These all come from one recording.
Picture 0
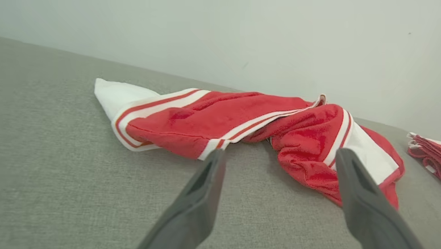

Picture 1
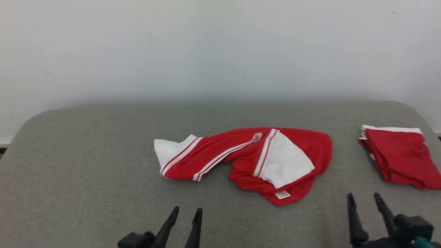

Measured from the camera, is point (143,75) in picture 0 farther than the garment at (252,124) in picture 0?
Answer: yep
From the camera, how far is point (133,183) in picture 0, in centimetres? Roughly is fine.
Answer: 23 centimetres
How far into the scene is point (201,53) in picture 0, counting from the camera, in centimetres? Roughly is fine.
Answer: 62 centimetres
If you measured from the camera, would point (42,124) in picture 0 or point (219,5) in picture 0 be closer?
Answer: point (42,124) in picture 0
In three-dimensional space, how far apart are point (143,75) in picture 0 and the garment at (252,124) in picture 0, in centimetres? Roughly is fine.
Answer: 21 centimetres
